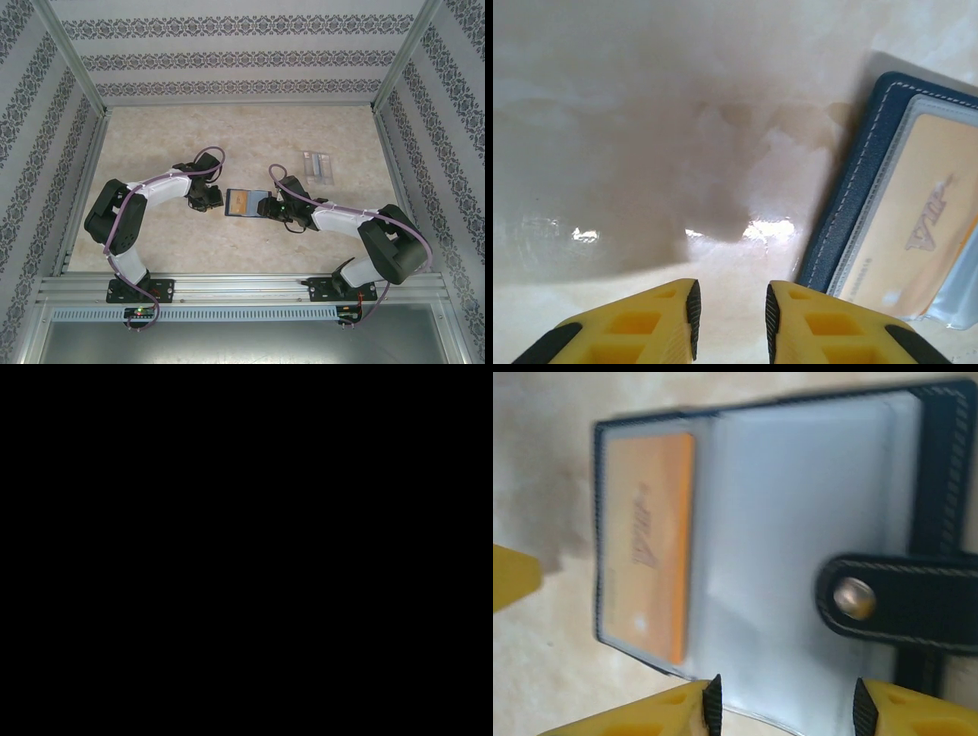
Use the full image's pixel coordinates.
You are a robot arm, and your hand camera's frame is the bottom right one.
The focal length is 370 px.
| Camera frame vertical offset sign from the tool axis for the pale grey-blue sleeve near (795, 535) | up |
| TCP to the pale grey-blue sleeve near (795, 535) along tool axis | 1.3 inches |
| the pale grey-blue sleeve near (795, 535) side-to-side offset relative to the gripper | right by 0.1 inches |
